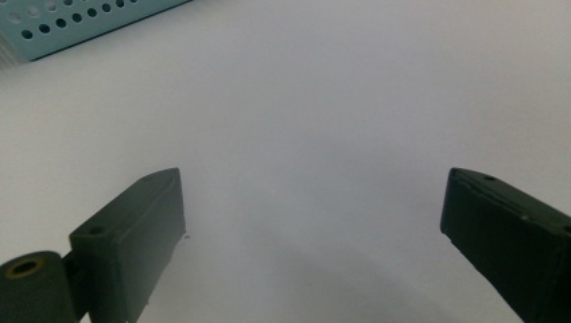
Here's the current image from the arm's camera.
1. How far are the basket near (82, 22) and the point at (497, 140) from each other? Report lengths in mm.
About 372 millimetres
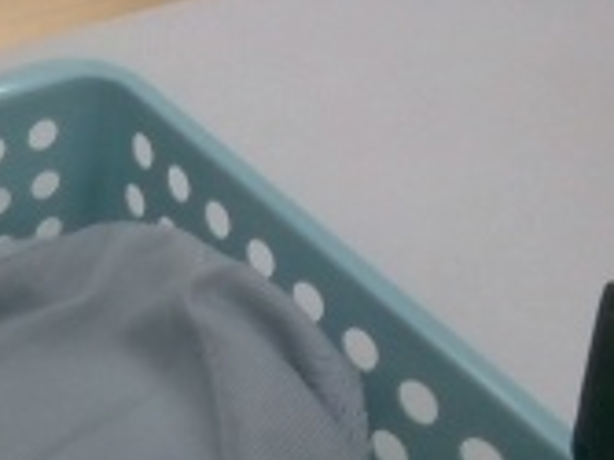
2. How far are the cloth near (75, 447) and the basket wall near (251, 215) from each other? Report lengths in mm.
About 64 millimetres
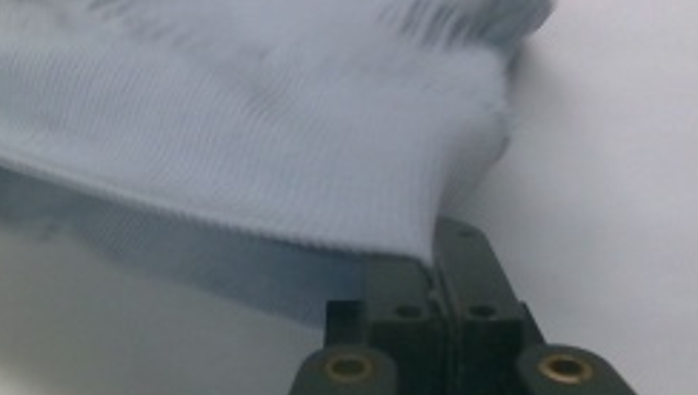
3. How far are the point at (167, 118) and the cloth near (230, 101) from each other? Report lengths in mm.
About 14 millimetres
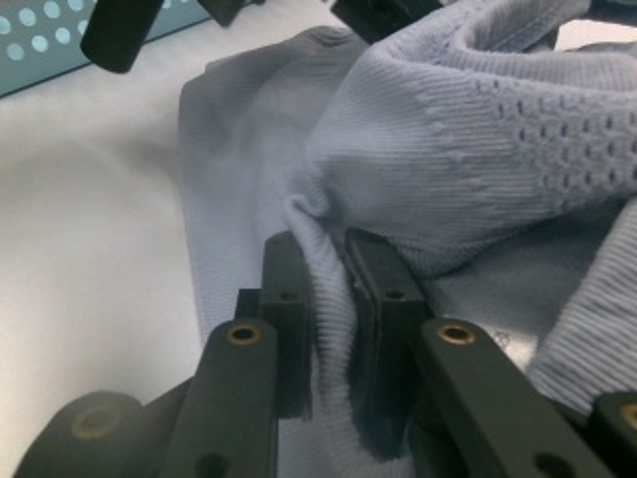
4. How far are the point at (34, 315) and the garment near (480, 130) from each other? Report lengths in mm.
About 152 millimetres
